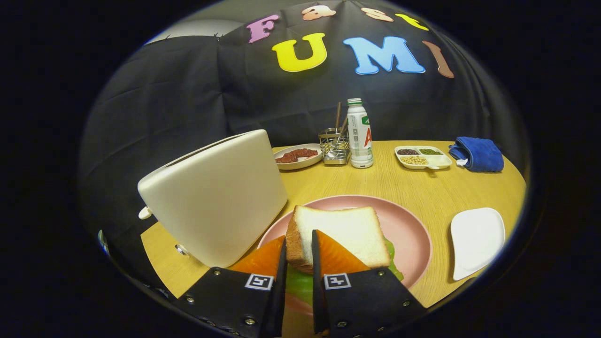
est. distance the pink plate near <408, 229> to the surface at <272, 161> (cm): 25.3
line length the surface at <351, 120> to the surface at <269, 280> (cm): 39.4
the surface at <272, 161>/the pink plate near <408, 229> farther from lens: surface at <272, 161>
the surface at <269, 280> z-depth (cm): 6.2
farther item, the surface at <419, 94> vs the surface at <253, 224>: surface at <419, 94>
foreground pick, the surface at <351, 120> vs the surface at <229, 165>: surface at <229, 165>
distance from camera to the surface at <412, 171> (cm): 32.1
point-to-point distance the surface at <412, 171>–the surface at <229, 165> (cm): 39.7
